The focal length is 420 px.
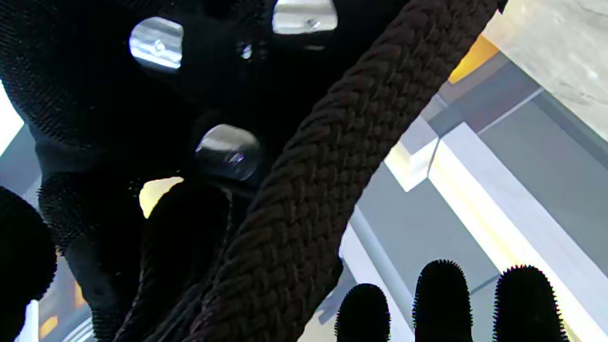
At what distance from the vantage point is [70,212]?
135 mm

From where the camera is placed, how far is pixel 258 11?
0.124m

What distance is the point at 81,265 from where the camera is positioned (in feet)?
0.432

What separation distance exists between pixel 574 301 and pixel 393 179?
0.735ft

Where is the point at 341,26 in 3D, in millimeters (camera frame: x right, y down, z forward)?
(8, -29, 87)

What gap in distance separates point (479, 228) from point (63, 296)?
70.6cm

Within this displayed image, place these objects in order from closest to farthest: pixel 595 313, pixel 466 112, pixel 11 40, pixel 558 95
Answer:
pixel 11 40
pixel 595 313
pixel 558 95
pixel 466 112

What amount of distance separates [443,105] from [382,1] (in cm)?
44.1

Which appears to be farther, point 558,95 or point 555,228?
point 558,95

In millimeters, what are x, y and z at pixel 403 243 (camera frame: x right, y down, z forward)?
(110, 80, 449)

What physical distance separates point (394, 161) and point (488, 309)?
198 mm

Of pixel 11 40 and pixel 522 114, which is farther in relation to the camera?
pixel 522 114

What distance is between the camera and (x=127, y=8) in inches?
4.92

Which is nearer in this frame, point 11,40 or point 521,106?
point 11,40

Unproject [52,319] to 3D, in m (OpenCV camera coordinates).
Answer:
(-0.430, 0.258, 0.747)

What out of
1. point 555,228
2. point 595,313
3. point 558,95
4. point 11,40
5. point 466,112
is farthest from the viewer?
point 466,112

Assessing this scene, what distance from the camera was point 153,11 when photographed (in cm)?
12.5

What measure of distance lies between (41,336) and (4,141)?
0.648 m

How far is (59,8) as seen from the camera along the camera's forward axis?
0.122m

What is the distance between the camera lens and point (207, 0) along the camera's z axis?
128 mm

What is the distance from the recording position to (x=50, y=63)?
0.126 meters

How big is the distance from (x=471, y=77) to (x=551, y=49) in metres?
0.151

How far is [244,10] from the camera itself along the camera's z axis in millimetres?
127
